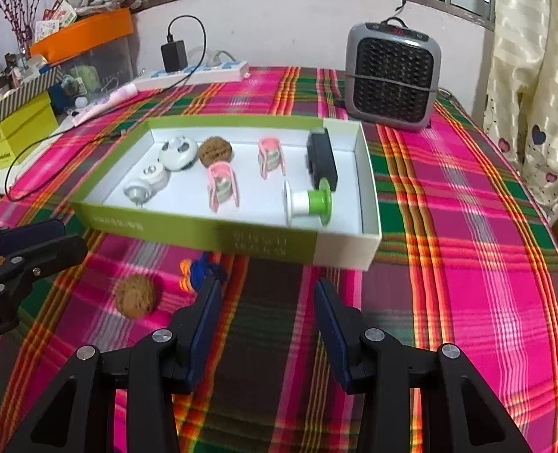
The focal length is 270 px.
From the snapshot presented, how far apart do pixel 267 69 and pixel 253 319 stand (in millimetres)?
523

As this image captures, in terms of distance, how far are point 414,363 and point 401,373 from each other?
0.013m

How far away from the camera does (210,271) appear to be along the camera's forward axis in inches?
6.16

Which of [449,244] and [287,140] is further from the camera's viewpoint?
[287,140]

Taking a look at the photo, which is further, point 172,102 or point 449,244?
point 172,102

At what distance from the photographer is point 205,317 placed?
9.0 cm

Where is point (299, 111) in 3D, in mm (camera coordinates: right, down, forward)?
(30, -155, 335)

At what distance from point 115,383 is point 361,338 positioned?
8.0 centimetres

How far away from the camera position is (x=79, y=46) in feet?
1.133

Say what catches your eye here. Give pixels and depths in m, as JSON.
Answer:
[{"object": "cardboard box", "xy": [349, 243], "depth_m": 0.150}, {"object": "walnut", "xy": [135, 296], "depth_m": 0.136}, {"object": "green box", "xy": [198, 231], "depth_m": 0.164}]

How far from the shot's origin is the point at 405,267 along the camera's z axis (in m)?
0.170

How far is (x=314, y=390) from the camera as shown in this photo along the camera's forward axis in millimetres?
121

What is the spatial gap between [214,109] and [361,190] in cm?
24.9

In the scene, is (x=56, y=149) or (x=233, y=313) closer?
(x=233, y=313)

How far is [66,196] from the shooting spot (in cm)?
23.2

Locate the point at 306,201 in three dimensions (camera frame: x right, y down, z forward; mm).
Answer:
(19, -17, 180)

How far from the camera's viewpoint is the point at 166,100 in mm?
397

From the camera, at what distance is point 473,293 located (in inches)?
5.95
